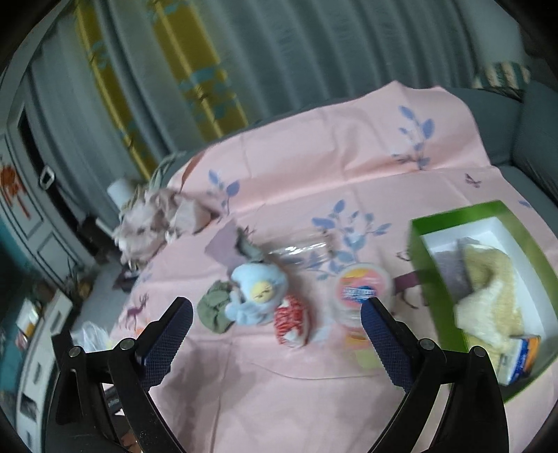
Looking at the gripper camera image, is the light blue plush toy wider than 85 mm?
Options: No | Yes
No
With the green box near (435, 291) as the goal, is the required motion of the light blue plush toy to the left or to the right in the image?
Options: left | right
right
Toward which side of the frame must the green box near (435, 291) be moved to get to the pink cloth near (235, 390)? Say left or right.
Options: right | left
left
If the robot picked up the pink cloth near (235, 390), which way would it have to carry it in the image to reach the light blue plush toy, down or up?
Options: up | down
up
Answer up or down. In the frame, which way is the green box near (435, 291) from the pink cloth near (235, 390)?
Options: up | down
up
